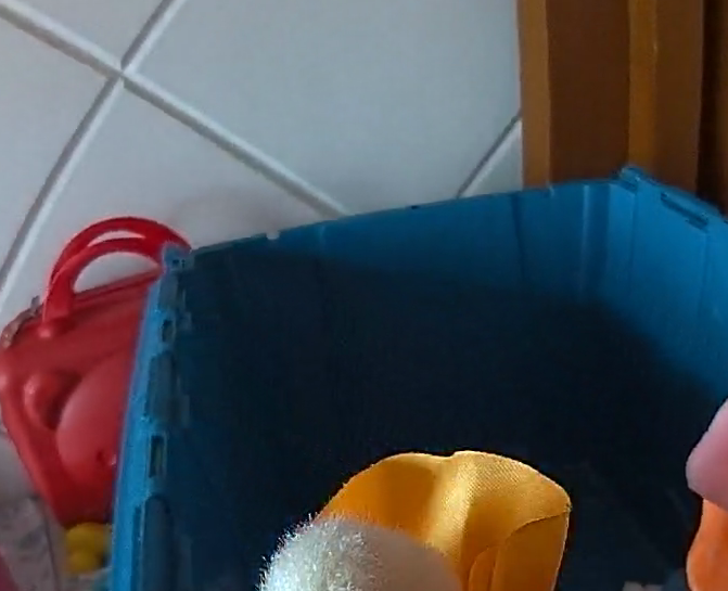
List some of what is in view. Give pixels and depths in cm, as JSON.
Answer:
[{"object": "open blue crate", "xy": [443, 317], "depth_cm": 56.6}, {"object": "orange ribbon", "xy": [498, 554], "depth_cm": 7.7}, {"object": "red case", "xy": [63, 371], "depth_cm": 55.7}]

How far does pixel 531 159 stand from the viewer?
757mm

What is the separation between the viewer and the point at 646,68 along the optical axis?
69.3cm

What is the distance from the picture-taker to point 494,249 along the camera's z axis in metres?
0.557

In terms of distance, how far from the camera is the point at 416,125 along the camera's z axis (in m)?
0.776

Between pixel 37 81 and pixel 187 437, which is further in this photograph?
pixel 37 81

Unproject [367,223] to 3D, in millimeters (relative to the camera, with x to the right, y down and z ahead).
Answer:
(2, -57, 529)

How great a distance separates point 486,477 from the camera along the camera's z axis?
0.082 metres

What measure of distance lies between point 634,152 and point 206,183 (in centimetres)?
49.5

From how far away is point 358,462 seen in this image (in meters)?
0.597

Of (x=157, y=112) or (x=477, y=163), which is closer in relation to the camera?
(x=157, y=112)

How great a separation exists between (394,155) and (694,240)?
40.4 centimetres

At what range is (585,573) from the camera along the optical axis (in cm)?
51.6

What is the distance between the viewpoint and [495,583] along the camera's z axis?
0.250ft

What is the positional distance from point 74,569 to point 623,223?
0.613 meters

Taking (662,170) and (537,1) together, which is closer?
(537,1)

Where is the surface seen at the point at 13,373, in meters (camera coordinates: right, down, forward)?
(-0.322, 0.059, 0.553)

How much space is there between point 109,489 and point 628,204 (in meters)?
0.544
